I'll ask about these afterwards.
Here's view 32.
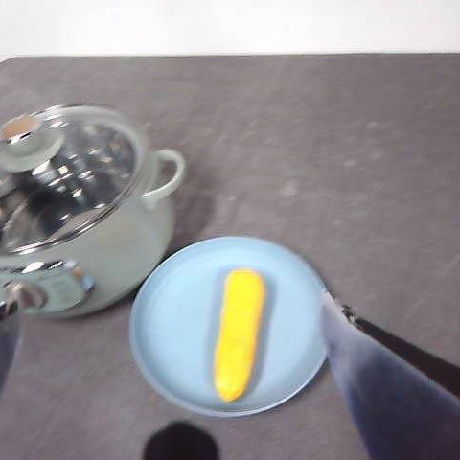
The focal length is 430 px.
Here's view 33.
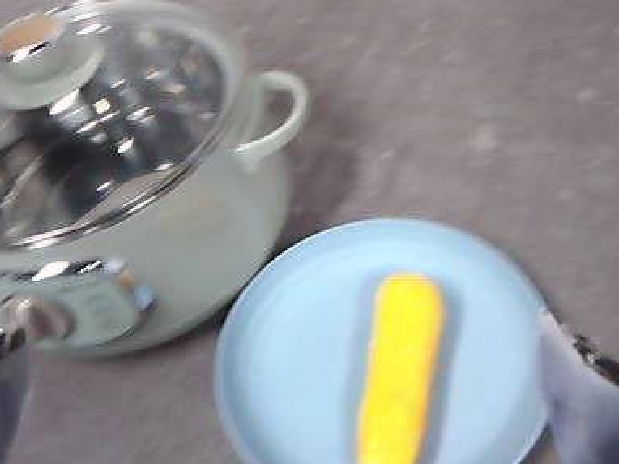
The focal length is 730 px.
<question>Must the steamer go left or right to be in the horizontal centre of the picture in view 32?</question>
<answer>right</answer>
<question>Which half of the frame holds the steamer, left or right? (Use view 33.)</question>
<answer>left</answer>
